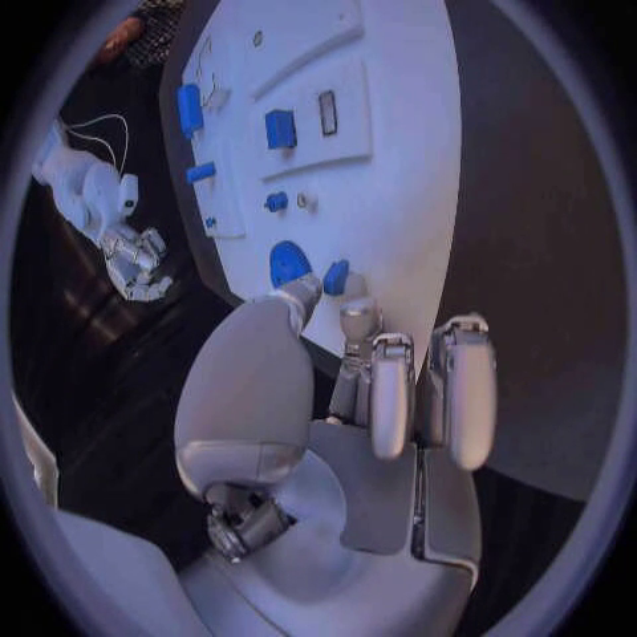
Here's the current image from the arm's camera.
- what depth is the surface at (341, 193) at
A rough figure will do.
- roughly 13cm
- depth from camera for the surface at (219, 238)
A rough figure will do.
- roughly 30cm
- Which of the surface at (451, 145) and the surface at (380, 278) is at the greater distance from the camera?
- the surface at (380, 278)
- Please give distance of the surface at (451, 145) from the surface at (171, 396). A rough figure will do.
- roughly 104cm
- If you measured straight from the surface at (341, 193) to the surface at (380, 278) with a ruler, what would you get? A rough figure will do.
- roughly 7cm
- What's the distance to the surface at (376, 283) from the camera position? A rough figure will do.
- roughly 16cm
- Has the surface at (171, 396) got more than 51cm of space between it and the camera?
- yes
